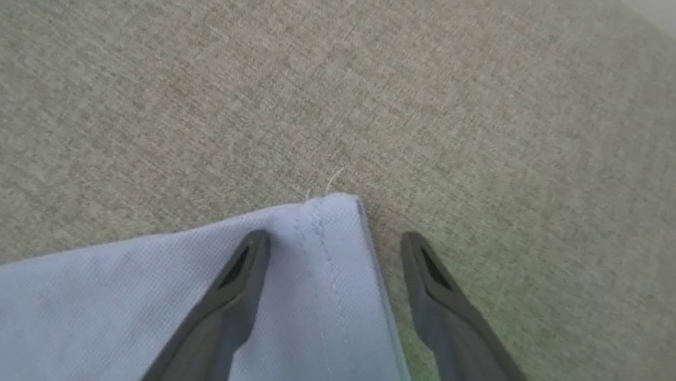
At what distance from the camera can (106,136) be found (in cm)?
10.3

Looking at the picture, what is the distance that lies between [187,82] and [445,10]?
0.322 ft

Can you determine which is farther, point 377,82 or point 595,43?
point 595,43

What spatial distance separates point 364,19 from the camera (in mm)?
126

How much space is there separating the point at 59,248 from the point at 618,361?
0.178m

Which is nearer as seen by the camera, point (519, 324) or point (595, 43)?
point (519, 324)

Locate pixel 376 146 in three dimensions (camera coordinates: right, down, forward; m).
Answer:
(0.012, -0.015, 0.115)

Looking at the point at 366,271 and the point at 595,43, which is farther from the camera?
the point at 595,43

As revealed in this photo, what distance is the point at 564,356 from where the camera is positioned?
11.0cm

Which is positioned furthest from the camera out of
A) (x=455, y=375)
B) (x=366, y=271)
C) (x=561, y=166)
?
(x=561, y=166)

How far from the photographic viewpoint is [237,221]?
103mm

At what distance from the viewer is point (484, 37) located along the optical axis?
13.3 centimetres

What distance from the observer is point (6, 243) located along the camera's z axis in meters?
0.094

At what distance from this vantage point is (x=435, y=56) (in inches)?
5.02

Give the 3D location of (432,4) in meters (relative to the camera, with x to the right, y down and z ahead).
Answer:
(0.036, -0.071, 0.133)

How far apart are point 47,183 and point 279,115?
0.232ft

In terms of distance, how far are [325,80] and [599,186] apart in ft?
0.349

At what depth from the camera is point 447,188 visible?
116 millimetres

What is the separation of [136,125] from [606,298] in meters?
0.164

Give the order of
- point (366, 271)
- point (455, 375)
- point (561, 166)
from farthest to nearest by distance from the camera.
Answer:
point (561, 166) > point (366, 271) > point (455, 375)

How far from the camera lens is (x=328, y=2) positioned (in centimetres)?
12.6

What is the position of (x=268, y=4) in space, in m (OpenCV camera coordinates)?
(-0.024, -0.065, 0.121)

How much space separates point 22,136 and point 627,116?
212 mm
